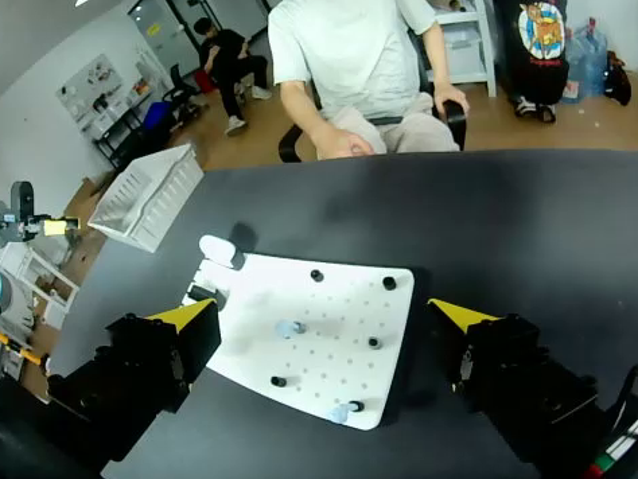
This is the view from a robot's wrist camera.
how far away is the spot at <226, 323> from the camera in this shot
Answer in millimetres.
~324 millimetres.

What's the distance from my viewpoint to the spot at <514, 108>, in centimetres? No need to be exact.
~126 centimetres.

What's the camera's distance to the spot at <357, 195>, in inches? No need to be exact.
~14 inches.

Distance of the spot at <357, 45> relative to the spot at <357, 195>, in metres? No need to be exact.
~0.45 metres.

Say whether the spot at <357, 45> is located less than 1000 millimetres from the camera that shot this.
Yes.

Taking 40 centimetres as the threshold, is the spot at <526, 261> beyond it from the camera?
No.

